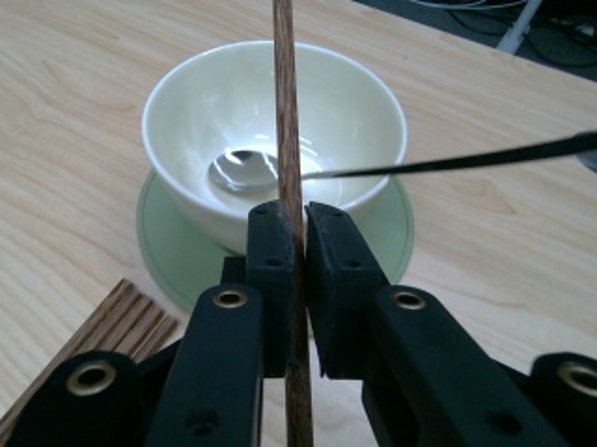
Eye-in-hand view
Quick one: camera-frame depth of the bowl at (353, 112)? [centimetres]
22.2 cm
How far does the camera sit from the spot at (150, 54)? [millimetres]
321 mm
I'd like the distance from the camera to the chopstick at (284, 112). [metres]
0.113 m
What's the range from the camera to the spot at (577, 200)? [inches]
10.7 in
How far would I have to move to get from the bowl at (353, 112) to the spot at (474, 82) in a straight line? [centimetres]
16.6 cm
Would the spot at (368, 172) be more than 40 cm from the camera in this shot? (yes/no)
no
